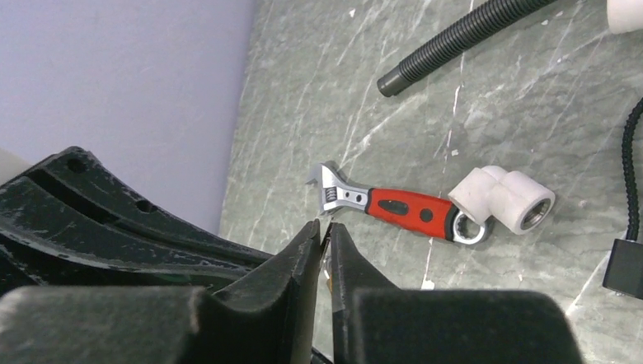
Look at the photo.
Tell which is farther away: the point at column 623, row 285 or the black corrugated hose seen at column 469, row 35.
The black corrugated hose seen at column 469, row 35
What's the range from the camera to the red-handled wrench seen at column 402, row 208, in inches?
Roughly 13.4 in
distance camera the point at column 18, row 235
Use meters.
Roughly 0.130 m
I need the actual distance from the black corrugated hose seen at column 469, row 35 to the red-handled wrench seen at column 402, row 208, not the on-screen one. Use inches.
Roughly 6.5 in
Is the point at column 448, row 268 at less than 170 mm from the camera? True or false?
False
